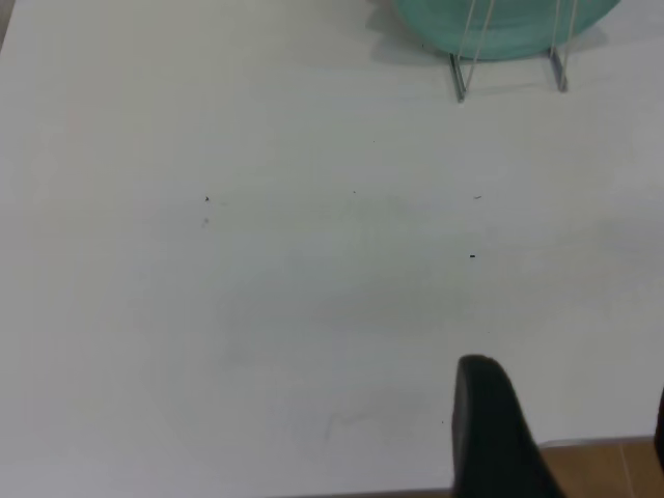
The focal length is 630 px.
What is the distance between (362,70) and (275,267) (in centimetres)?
20.1

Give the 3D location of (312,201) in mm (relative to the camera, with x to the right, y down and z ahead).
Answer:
(-21, -44, 502)

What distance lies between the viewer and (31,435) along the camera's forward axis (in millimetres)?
436

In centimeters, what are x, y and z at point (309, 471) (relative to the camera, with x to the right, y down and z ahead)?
(-1.9, 13.9, 41.2)

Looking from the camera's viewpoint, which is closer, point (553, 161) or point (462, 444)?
point (462, 444)

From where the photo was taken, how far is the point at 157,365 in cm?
45.2

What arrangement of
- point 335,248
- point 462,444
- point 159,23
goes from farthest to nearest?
point 159,23 → point 335,248 → point 462,444

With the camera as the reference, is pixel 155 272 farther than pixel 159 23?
No

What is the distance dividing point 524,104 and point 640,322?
0.655ft

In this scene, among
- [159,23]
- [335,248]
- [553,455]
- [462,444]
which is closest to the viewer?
[462,444]

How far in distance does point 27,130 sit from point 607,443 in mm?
520

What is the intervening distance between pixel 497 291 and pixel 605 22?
10.88 inches

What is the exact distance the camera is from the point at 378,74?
55.5cm

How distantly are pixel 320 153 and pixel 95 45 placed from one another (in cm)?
25.0

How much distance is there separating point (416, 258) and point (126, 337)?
22.0 cm

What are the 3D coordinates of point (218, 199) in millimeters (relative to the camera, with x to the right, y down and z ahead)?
(-97, -46, 510)

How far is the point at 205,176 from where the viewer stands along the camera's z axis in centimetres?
52.1

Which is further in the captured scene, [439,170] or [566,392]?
[439,170]

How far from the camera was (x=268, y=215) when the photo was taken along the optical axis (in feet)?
1.64

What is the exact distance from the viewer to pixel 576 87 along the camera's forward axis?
530 mm

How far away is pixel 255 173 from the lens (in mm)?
519

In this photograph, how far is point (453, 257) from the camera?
47.0cm

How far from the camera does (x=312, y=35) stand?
1.906ft
